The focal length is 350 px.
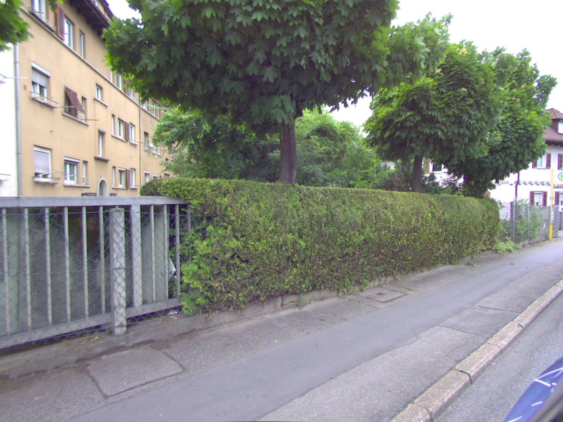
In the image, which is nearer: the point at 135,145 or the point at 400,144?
the point at 400,144

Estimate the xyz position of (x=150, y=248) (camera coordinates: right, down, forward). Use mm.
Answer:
(-1334, 364, 3482)

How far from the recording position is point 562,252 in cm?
1235

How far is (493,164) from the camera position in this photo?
33.1 feet

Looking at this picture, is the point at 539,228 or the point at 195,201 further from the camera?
the point at 539,228

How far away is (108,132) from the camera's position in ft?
63.3

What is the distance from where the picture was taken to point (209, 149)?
12566mm

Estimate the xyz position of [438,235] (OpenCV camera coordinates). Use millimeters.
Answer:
(3310, 494, 7527)

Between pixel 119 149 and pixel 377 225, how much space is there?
64.1ft

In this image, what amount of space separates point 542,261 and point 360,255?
7302mm

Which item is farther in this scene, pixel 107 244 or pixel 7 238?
pixel 107 244

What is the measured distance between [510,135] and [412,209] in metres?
5.10

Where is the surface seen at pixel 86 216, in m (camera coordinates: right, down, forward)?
(-1.68, 0.05, 2.94)

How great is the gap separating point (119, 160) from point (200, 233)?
19.8 metres

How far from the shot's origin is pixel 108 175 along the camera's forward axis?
1922cm

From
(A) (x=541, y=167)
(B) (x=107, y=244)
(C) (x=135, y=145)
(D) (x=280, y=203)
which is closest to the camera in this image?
(B) (x=107, y=244)

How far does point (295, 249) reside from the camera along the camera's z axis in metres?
4.42

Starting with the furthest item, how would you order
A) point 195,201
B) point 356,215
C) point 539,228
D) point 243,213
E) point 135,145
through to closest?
point 135,145, point 539,228, point 356,215, point 243,213, point 195,201

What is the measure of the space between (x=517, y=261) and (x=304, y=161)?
6951 mm

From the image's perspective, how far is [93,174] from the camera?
57.1 feet

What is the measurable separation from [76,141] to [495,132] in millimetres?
16173

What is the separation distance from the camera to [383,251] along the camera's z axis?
20.0ft

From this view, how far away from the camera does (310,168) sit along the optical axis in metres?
11.5
